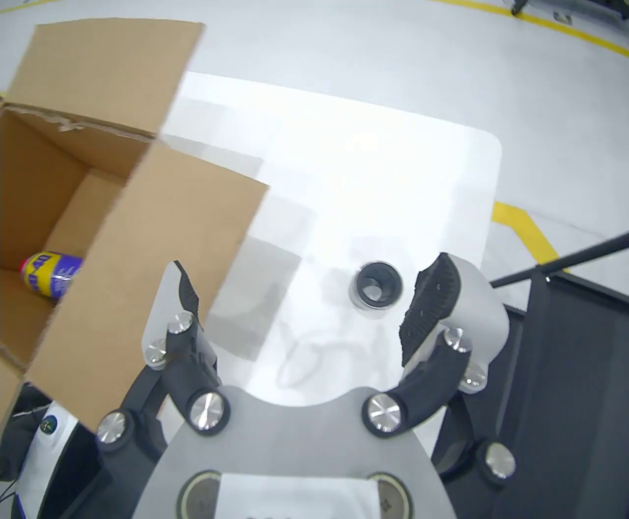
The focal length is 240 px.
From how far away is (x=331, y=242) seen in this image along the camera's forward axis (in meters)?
0.332

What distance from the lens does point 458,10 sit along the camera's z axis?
137.4cm

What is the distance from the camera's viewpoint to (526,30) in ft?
4.117

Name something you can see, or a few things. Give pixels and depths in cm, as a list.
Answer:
- blue spray can (50, 276): 28.5 cm
- small metal socket (375, 289): 26.7 cm

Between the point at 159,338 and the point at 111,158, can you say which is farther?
the point at 111,158

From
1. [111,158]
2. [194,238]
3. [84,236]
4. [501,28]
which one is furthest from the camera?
[501,28]

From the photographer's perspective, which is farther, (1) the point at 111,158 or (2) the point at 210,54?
(2) the point at 210,54

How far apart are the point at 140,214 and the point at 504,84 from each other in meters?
1.799

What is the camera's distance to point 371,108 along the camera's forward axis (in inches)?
15.17

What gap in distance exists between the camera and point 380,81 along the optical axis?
4.120 feet

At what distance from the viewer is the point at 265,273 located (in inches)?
13.07

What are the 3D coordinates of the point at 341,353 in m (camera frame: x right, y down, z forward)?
(0.044, 0.129, 0.294)

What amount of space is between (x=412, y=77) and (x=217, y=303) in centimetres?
156.2

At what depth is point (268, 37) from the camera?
1.470 meters

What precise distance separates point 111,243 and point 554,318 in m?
0.755

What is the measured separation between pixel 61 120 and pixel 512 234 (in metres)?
1.387

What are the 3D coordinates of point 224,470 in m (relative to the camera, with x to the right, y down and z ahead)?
(-0.017, 0.045, 0.045)

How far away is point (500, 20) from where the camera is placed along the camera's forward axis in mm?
1303
